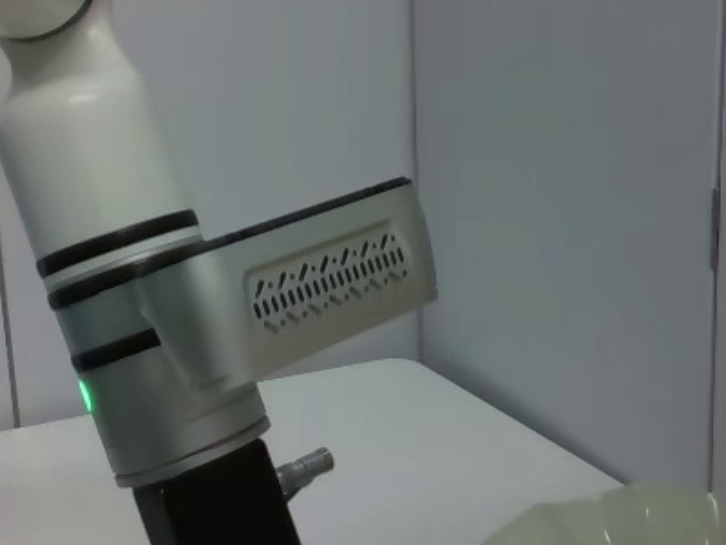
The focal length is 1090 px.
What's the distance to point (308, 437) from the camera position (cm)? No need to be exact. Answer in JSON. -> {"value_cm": 82}
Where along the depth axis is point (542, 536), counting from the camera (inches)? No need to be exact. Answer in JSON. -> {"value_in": 22}
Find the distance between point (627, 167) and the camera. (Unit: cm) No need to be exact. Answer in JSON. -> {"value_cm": 69}
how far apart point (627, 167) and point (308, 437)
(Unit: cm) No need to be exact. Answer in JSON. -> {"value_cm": 31}
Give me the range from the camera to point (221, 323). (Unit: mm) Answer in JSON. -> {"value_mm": 359}
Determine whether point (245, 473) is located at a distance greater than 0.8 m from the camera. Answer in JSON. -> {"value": false}
